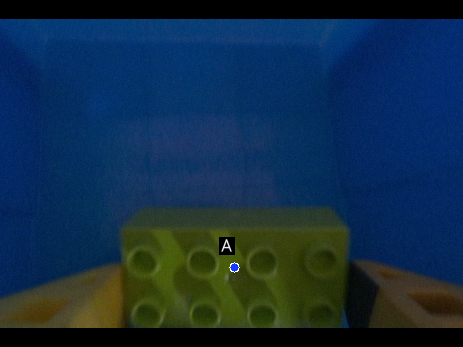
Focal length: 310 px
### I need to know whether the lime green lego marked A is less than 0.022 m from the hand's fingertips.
yes

